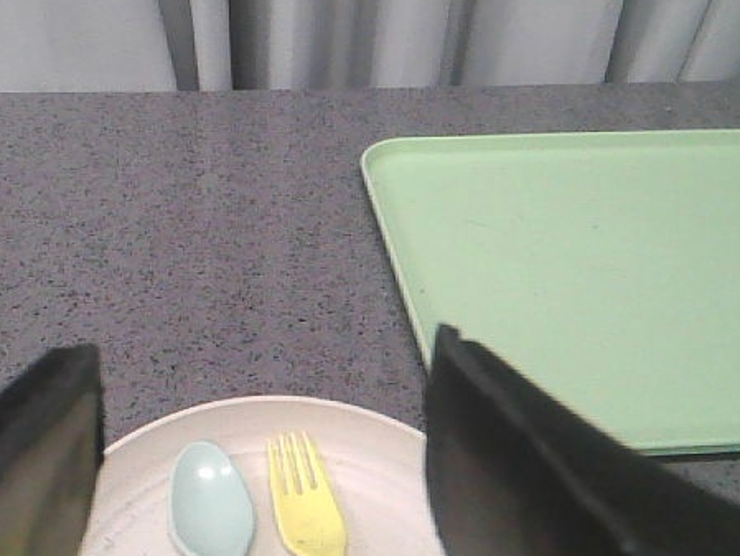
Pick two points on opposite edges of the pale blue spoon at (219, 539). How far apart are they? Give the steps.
True size ≈ 3.1 cm
Endpoints: (174, 542), (253, 538)
Size in the image = √((253 - 174)² + (542 - 538)²) = 79 px
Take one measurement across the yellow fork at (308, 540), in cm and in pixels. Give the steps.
True size ≈ 2.4 cm
Endpoints: (286, 547), (346, 530)
Size in the image = √((346 - 286)² + (547 - 530)²) = 62 px
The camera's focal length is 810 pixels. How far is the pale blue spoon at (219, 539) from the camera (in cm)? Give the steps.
Depth = focal length × true size / size in the image = 810 × 3.1 / 79 = 31.8 cm
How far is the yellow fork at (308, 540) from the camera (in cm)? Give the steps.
Depth = focal length × true size / size in the image = 810 × 2.4 / 62 = 31.4 cm
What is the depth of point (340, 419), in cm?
34.4
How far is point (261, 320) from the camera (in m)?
0.422
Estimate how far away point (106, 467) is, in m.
0.320
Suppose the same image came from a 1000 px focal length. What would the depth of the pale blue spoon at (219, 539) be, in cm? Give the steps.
Depth = focal length × true size / size in the image = 1000 × 3.1 / 79 = 39.2 cm
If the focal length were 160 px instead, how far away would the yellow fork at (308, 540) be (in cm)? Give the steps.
Depth = focal length × true size / size in the image = 160 × 2.4 / 62 = 6.2 cm
